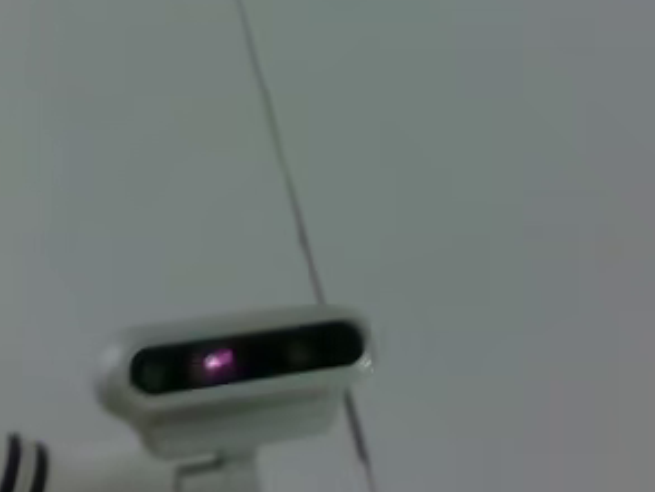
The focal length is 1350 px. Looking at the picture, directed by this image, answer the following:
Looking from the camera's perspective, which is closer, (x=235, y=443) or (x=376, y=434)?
(x=235, y=443)

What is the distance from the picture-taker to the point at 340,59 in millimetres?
862

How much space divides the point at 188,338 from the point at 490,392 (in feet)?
1.442

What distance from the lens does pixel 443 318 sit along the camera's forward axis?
0.875m

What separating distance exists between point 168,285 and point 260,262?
0.060 metres

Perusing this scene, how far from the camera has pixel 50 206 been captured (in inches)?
33.04

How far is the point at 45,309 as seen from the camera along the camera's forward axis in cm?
84.0

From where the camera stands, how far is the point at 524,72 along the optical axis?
87.8 centimetres

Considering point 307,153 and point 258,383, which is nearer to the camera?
point 258,383

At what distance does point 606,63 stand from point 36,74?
36.5 centimetres

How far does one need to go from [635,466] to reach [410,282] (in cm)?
18.7

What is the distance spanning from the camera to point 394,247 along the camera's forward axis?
0.869 meters

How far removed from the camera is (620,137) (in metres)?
0.888

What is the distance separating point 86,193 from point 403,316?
21.7 cm

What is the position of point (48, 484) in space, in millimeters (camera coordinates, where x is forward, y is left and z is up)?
(517, 107, -91)

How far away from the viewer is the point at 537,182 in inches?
34.69

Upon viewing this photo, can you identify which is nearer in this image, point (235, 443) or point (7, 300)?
point (235, 443)

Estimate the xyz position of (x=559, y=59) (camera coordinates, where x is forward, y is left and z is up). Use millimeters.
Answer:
(881, -149, 121)

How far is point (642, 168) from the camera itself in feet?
2.921

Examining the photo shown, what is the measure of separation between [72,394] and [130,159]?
0.152m

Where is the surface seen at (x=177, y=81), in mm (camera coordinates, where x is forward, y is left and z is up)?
(848, 95, 104)
